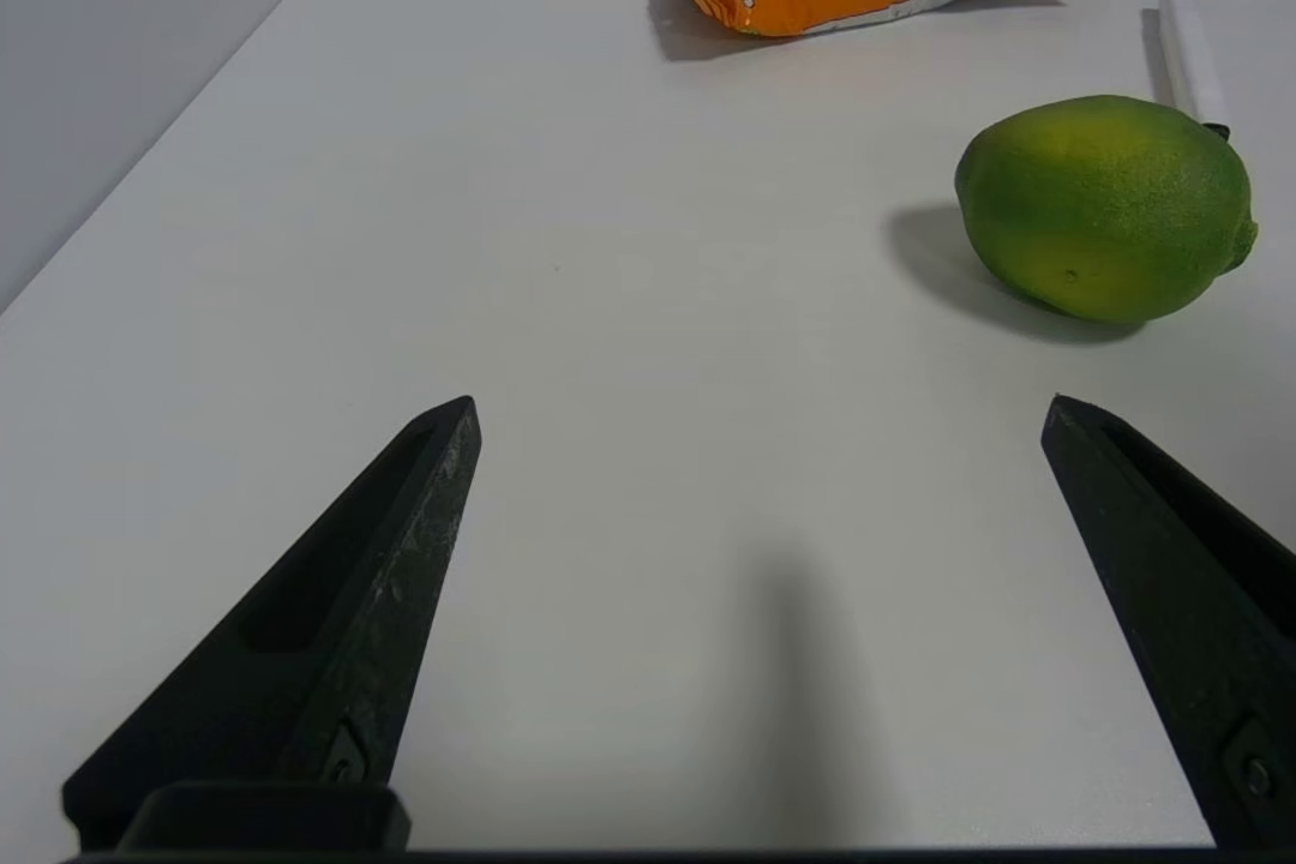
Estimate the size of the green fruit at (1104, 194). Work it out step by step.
Real size: about 8.1 cm
Endpoints: (1079, 98), (1138, 324)
Size in the image = sqrt((1138 - 1079)^2 + (324 - 98)^2) = 234 px
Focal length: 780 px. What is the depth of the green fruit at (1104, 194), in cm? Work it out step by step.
Depth = focal length * real size / size in the image = 780 * 8.1 / 234 = 27.0 cm
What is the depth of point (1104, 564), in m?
0.125
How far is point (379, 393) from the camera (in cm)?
28.8
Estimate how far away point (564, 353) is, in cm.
29.9
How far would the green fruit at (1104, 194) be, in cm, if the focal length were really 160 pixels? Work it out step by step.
Depth = focal length * real size / size in the image = 160 * 8.1 / 234 = 5.5 cm
